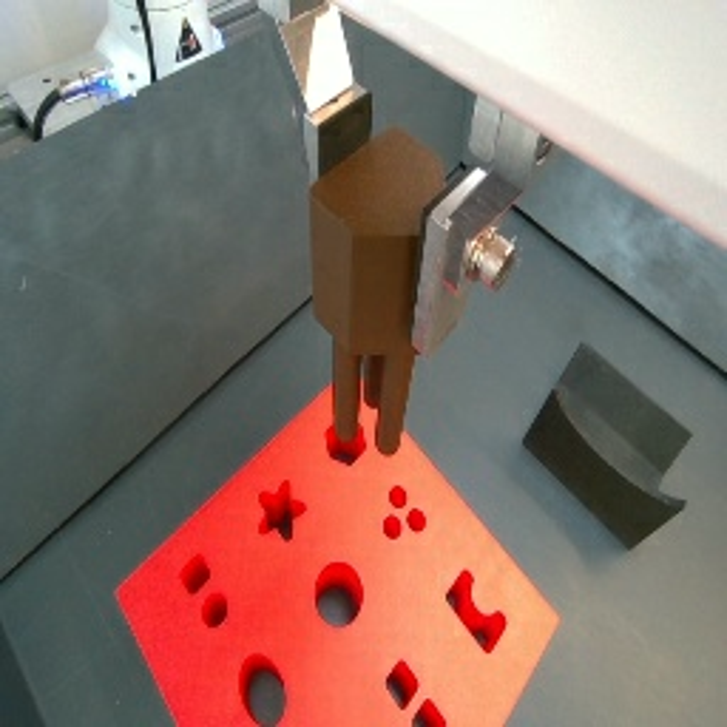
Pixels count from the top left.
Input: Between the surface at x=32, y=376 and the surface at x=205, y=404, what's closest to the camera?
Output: surface at x=32, y=376
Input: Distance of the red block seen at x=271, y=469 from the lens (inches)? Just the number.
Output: 14.2
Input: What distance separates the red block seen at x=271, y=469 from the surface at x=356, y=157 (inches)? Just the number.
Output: 9.9
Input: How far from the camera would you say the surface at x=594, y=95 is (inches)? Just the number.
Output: 2.5
